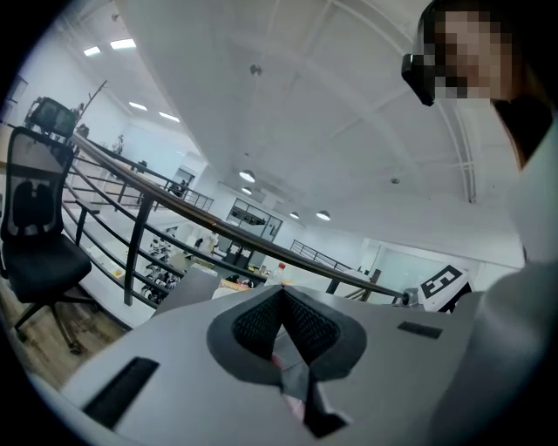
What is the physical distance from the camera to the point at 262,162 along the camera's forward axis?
16.738ft

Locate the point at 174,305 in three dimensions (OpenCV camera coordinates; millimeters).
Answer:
(-341, 272, 314)

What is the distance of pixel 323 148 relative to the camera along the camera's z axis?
3313 mm

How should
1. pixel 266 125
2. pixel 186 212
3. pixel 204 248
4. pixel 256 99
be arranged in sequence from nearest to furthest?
pixel 186 212 → pixel 256 99 → pixel 266 125 → pixel 204 248

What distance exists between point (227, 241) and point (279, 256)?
25.914ft

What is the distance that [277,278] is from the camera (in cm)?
56.5

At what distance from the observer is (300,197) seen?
21.508 ft

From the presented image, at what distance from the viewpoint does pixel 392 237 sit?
10.690 ft

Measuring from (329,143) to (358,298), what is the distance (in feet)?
14.185

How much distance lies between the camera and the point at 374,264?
4.529 meters

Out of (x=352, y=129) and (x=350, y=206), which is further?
(x=350, y=206)

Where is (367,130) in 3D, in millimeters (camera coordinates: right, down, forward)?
(1778, -1874, 2105)

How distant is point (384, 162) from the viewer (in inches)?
102.30

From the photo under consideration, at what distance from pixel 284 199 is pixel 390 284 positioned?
6199 millimetres

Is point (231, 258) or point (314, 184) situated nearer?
point (314, 184)

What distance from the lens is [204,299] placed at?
40.8cm

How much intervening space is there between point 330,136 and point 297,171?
2076 mm

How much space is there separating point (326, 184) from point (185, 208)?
4.880 m

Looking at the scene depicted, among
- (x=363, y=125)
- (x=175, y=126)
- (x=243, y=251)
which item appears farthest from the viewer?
(x=243, y=251)

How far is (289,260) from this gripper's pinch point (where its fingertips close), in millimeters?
734

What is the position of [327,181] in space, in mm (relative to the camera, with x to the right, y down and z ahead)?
(1707, -1459, 4591)

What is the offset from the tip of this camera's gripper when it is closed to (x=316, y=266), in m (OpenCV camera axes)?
(0.237, 0.266, 0.766)

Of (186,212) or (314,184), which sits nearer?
(186,212)

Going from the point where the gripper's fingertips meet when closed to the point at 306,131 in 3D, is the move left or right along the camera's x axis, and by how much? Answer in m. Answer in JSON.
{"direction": "right", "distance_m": 0.651}

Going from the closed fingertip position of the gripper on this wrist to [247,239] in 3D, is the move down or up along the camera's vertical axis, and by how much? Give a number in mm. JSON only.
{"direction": "down", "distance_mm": 54}

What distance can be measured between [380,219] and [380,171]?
165.3cm

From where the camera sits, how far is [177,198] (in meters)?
0.623
